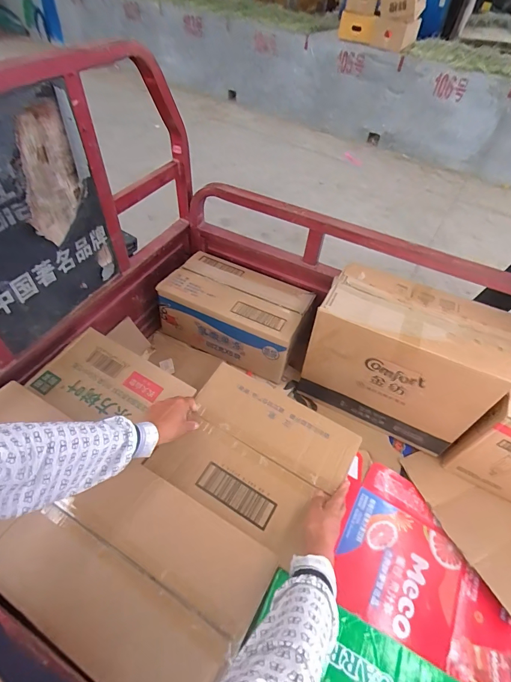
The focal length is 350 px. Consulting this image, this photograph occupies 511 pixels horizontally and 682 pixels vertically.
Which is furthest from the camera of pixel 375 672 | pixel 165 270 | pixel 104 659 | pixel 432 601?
pixel 165 270

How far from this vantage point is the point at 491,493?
2.991ft

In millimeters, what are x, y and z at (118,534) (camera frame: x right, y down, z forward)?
(-219, 311, 567)

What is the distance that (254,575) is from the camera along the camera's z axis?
54.0 cm

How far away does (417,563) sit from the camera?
78.9cm

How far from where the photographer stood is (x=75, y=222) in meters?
0.78

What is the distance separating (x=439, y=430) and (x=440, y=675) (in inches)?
19.13

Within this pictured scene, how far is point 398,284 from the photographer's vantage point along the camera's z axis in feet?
2.91

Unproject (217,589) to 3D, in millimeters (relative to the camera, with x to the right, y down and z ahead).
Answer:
(-57, 370, 529)

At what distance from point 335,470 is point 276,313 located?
1.510 feet

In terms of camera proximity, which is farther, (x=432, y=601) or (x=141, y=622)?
(x=432, y=601)

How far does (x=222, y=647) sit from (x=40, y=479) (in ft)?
1.09

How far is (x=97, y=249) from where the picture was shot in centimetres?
85.6

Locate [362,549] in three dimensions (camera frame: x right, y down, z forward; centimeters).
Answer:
(24.1, 47.1, 80.1)

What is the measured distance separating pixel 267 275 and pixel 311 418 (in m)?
0.54

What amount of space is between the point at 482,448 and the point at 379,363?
12.56 inches

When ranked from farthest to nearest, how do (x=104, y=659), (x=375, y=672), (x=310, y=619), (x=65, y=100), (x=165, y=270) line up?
(x=165, y=270) → (x=65, y=100) → (x=375, y=672) → (x=104, y=659) → (x=310, y=619)

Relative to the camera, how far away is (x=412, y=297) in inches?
33.69

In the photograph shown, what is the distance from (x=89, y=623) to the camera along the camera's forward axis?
484 millimetres

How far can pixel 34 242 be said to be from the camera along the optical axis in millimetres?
696

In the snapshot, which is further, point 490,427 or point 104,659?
point 490,427

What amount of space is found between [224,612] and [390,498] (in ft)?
1.76

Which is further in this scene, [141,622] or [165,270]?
[165,270]
